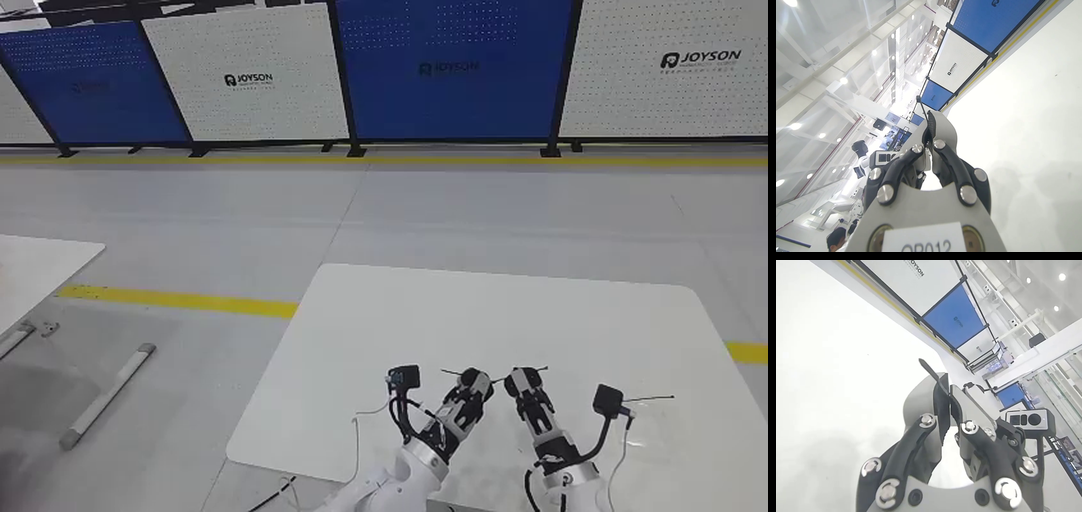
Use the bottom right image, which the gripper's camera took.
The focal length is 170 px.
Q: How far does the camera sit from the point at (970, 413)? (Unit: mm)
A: Around 104 mm
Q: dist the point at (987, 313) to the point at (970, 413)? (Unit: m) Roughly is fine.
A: Around 5.63 m
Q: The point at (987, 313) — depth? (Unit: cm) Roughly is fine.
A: Around 487 cm
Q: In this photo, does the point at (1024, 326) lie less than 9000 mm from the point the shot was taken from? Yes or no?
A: Yes
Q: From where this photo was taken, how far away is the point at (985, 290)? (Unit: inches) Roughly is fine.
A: Around 194 in
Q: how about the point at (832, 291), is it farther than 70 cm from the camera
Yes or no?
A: No
